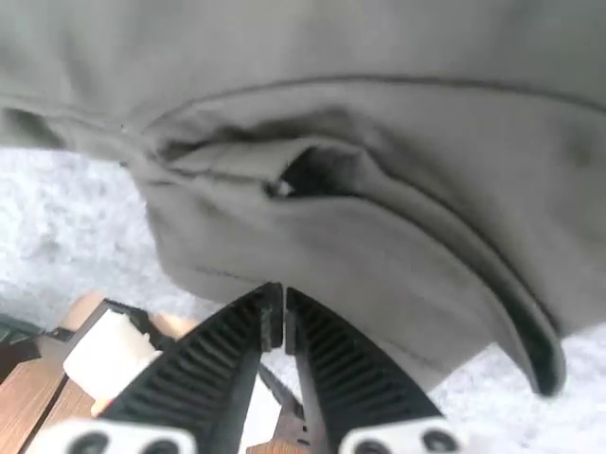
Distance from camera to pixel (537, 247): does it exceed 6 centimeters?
yes
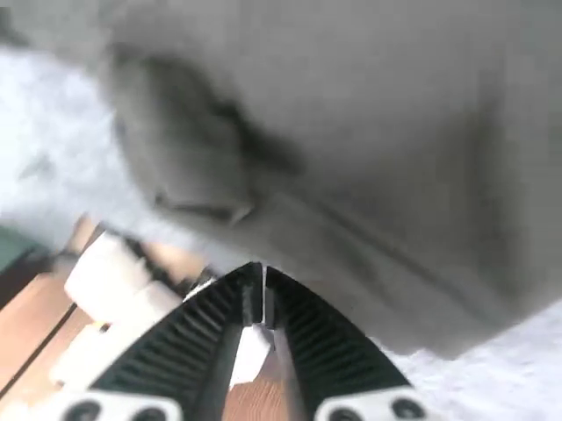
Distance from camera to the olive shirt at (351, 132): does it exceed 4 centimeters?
yes
